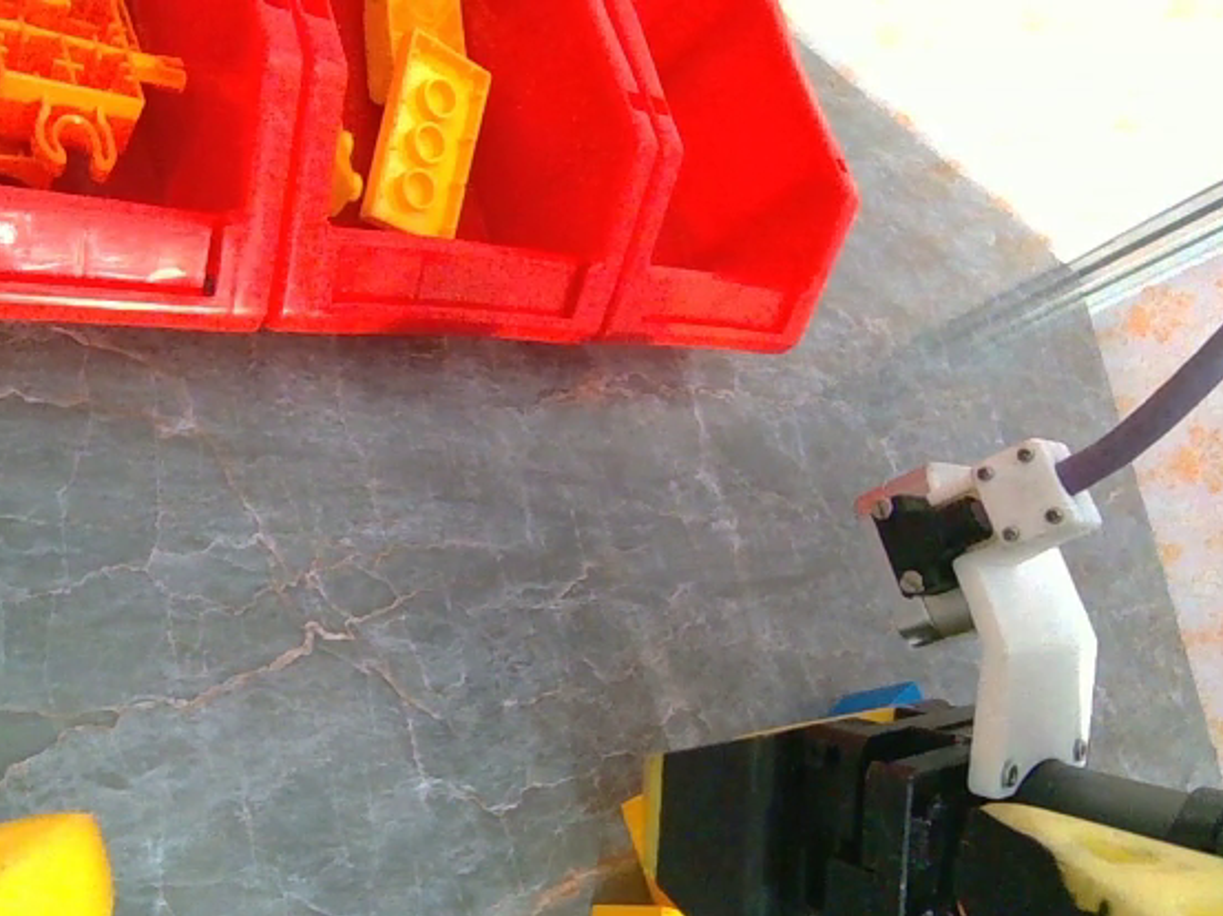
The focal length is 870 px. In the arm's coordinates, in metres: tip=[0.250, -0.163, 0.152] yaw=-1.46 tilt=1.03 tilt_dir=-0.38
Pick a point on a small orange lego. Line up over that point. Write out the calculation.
Small orange lego: at (430, 127)
Where the gripper would land: (153, 885)
Gap right in the picture ~ 0.044 m
Gap up in the picture ~ 0.235 m
Picture right, in the arm's axes = (cos(yaw), sin(yaw)) = (cos(-1.46), sin(-1.46)) = (0.111, -0.994)
Picture up, in the arm's axes = (-sin(yaw), cos(yaw)) = (0.994, 0.111)
Move = gap right * picture right + gap up * picture up = 0.044 * (0.111, -0.994) + 0.235 * (0.994, 0.111) = (0.238, -0.018) m
New position = tip + move = (0.250, -0.163) + (0.238, -0.018) = (0.488, -0.181) m
Length of the move = sqrt(0.238**2 + (-0.018)**2) = 0.239 m
Lined up before the move (within 0.02 m)? 0.239 >= 0.02, so no
